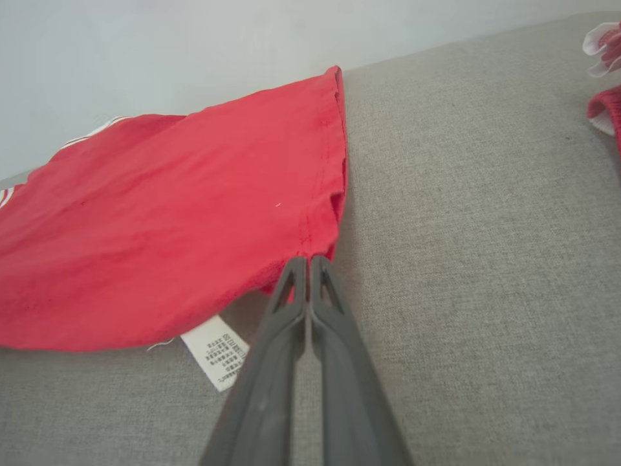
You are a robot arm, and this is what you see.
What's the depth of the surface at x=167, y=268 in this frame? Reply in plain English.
Roughly 19.9 cm from the viewpoint.
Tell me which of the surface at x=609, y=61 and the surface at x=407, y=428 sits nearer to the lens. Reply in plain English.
The surface at x=407, y=428.
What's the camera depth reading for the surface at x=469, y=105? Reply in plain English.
23.4 cm from the camera.
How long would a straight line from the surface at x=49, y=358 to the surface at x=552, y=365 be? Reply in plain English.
Just about 26.6 cm.
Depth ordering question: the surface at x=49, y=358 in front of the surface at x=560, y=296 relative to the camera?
No
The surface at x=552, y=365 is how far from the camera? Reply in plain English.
Somewhere near 11.8 cm.
